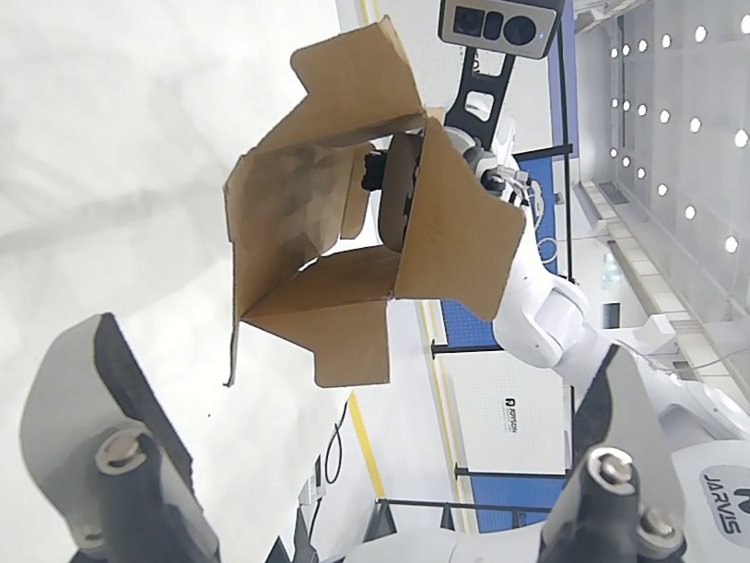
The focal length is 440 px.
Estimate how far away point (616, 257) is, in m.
5.986
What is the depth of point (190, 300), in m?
0.369
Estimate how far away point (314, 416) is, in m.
0.591
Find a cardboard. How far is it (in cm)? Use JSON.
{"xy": [297, 196], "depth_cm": 22.8}
